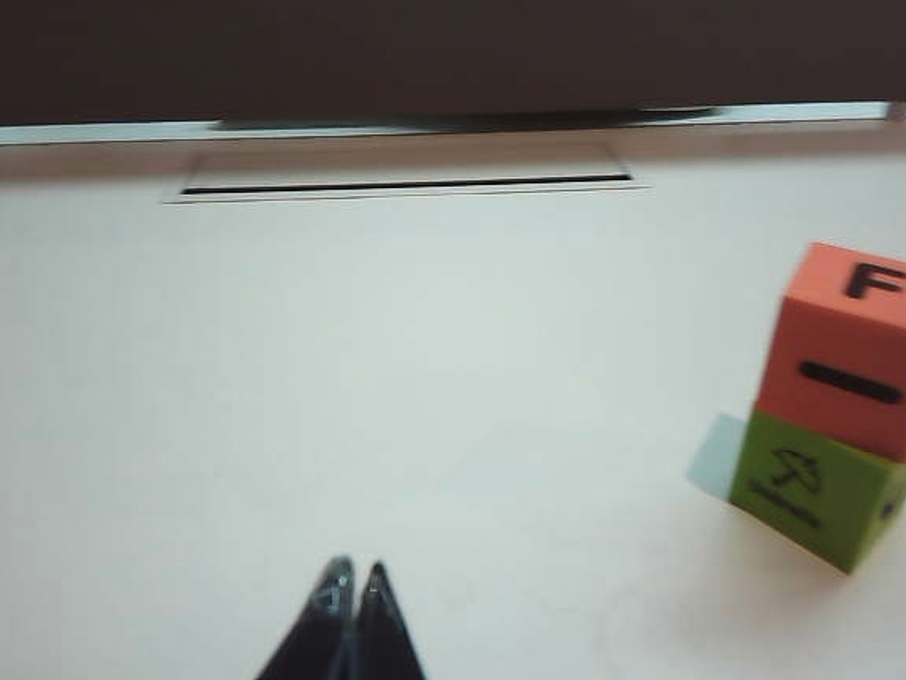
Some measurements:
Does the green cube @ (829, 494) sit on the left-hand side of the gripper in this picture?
Nope
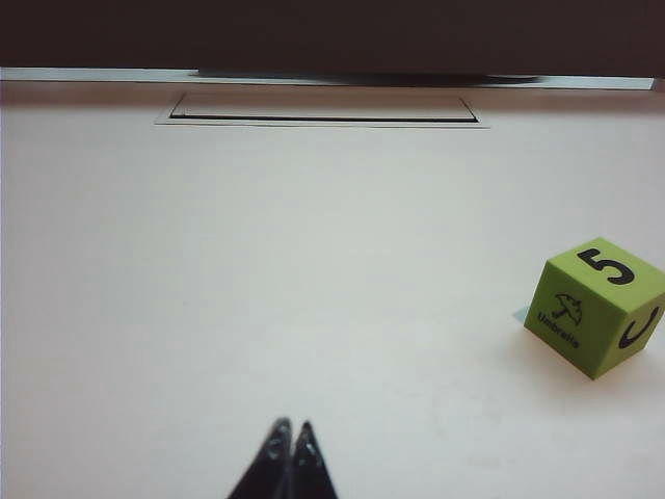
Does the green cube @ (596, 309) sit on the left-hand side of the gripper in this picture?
Nope
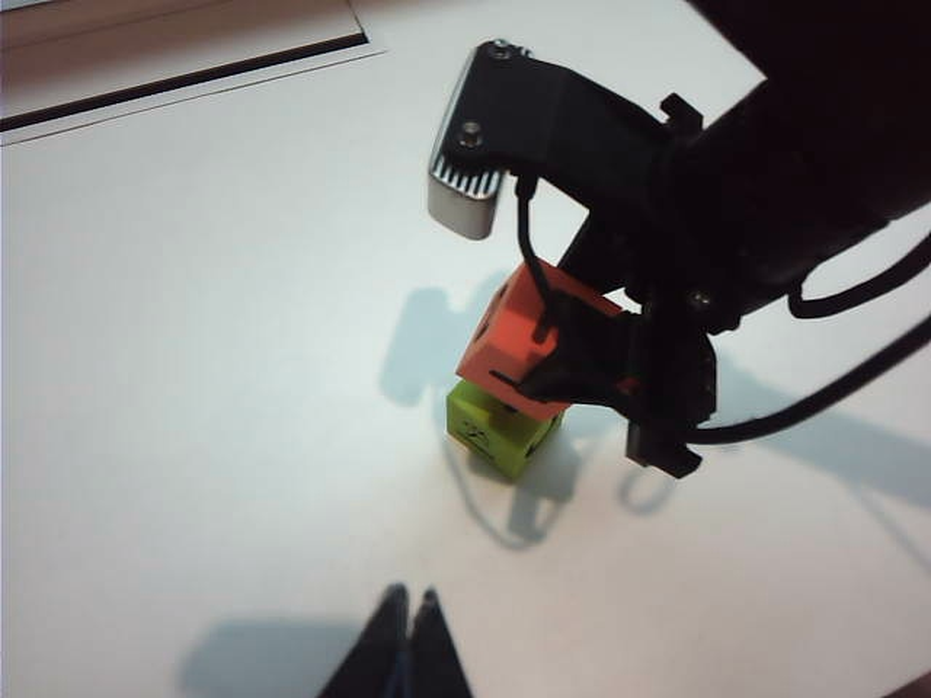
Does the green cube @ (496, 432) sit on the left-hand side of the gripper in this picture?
Nope
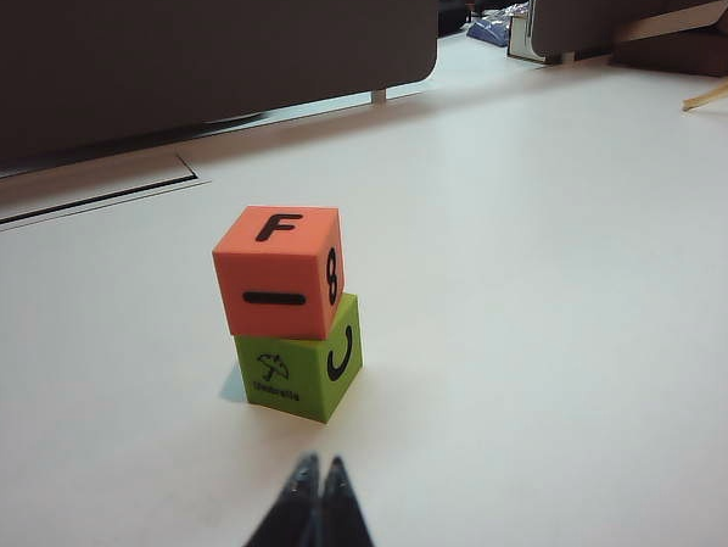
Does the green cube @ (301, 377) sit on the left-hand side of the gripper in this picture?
Yep
